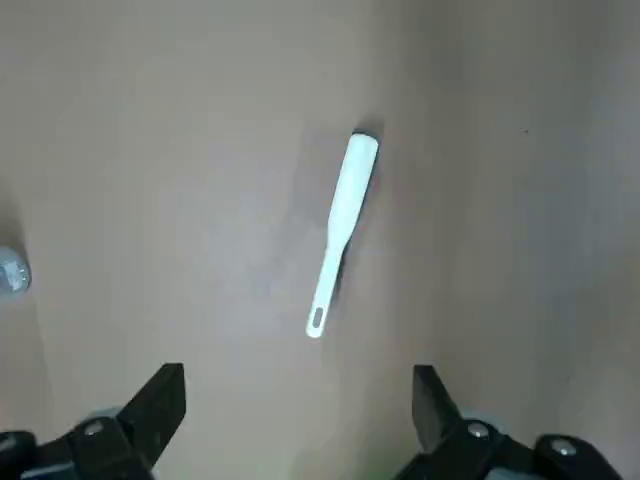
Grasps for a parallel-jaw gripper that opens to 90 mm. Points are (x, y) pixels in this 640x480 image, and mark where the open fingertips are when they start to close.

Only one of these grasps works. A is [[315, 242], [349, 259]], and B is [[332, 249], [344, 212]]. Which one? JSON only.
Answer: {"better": "A", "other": "too_narrow"}

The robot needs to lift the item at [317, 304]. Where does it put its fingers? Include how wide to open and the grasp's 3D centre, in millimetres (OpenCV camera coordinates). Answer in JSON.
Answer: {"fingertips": [[319, 226], [357, 236]], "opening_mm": 56, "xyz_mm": [24, -20, 554]}

